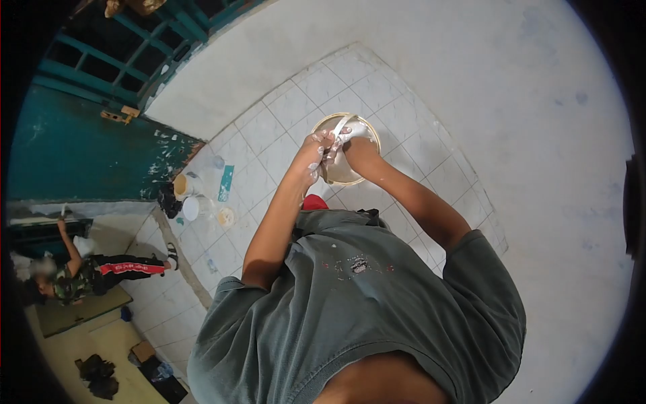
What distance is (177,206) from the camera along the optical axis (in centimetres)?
162.8

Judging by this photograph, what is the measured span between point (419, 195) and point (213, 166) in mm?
1660

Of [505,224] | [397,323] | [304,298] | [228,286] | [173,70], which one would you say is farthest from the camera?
[505,224]

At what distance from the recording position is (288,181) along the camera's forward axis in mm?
356

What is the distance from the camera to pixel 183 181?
4.743ft

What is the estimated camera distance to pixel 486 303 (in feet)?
0.560

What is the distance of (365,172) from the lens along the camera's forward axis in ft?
1.319

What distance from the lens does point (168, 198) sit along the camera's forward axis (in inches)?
60.97

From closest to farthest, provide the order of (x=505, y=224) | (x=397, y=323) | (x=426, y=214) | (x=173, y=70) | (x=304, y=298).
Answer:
(x=397, y=323), (x=304, y=298), (x=426, y=214), (x=173, y=70), (x=505, y=224)

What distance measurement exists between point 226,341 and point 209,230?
5.519 ft

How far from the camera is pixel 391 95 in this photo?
4.417ft

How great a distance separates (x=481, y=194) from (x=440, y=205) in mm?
1391

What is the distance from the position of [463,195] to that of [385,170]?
133.6 centimetres

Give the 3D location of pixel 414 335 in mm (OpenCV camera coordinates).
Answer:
(88, 126, 161)

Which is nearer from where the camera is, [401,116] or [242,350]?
[242,350]

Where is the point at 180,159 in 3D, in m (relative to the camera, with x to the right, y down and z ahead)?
(-1.276, -0.418, 1.488)

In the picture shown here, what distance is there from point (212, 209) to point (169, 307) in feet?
4.883

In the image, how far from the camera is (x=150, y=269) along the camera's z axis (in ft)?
4.151

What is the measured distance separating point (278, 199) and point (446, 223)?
1.004 feet

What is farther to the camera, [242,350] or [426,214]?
[426,214]

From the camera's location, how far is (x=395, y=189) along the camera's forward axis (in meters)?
0.370

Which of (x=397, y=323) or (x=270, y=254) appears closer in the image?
(x=397, y=323)

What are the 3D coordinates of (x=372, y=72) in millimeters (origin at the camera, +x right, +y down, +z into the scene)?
(379, -1058, 1354)
